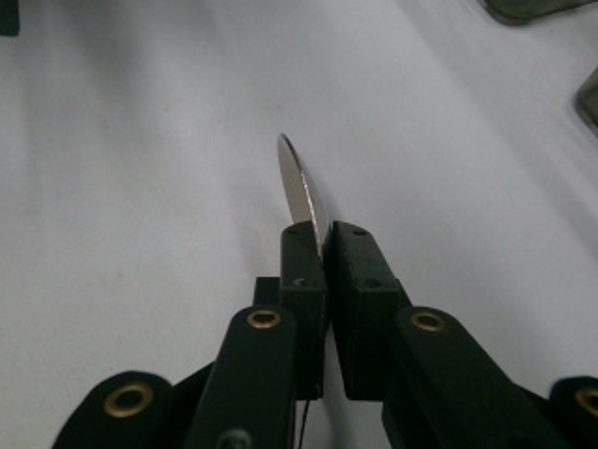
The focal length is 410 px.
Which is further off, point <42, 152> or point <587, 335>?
Point <42, 152>.
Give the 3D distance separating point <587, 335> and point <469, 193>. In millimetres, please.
~49mm.
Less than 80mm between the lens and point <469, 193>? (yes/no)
No.
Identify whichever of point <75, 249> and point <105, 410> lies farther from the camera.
Point <75, 249>.
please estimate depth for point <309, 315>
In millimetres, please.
~71mm.
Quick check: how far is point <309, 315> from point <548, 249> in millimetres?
~86mm.
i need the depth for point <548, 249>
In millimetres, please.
~120mm.
